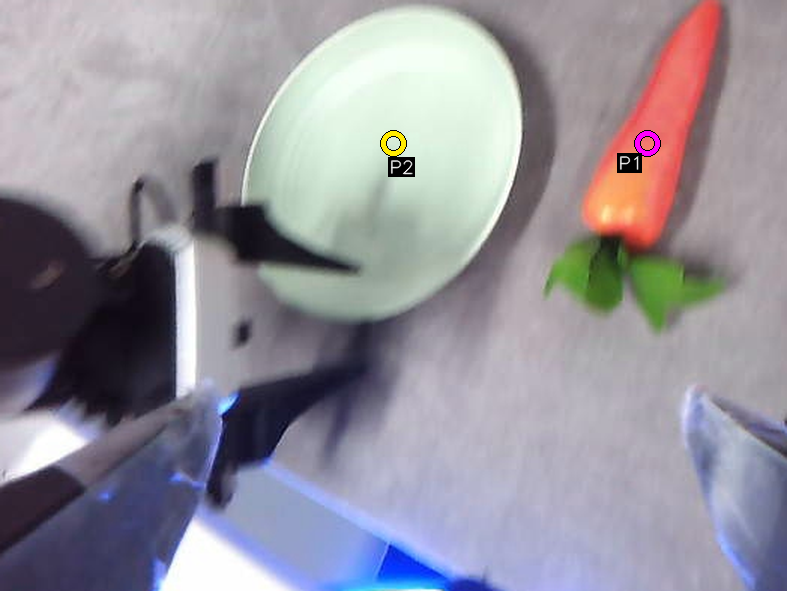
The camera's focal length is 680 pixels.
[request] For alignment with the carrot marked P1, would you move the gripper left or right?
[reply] right
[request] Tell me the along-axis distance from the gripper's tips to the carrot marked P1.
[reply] 8.6 inches
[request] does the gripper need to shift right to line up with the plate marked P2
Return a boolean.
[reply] false
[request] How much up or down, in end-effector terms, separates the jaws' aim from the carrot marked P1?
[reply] up by 0.5 inches
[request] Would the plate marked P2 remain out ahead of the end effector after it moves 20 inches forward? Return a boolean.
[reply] false
